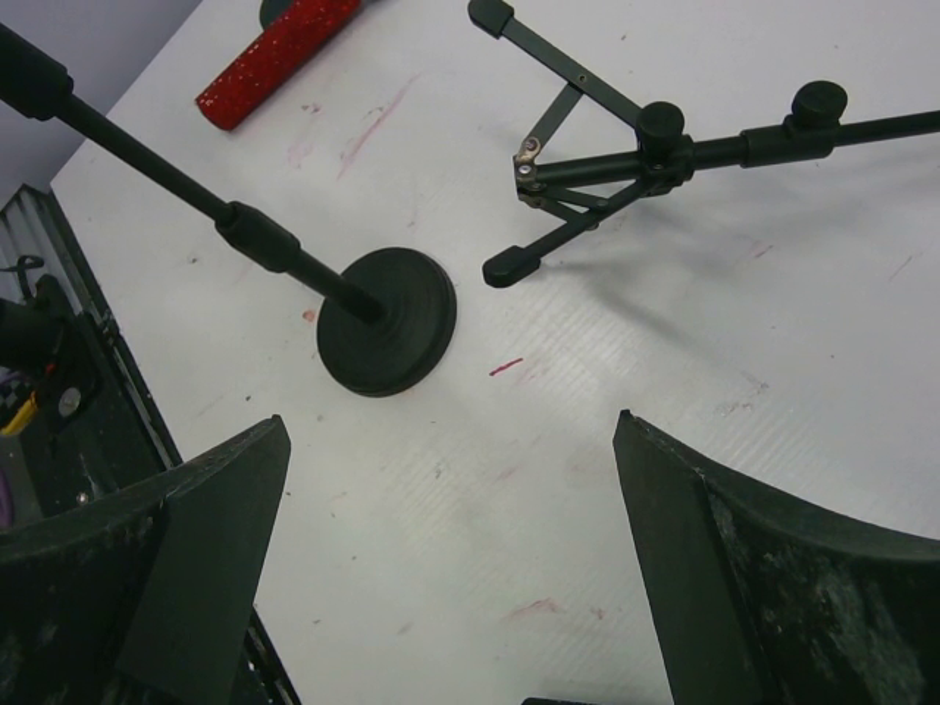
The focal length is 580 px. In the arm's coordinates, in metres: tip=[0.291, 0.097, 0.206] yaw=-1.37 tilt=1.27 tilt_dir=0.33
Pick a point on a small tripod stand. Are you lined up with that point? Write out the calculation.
Small tripod stand: at (667, 157)
Where the gripper would land if lowered vertically: (606, 508)
Offset right in the image: about 0.061 m
Offset up in the image: about 0.149 m
Image right, in the arm's axes = (cos(yaw), sin(yaw)) = (cos(-1.37), sin(-1.37)) = (0.199, -0.980)
Image up, in the arm's axes = (-sin(yaw), cos(yaw)) = (0.980, 0.199)
Move = offset right * image right + offset up * image up = 0.061 * (0.199, -0.980) + 0.149 * (0.980, 0.199) = (0.158, -0.030) m
Target = tip + move = (0.291, 0.097) + (0.158, -0.030) = (0.449, 0.067) m
Distance to move = sqrt(0.158^2 + (-0.030)^2) = 0.161 m
Lined up (within 0.02 m)? 0.161 >= 0.02, so no
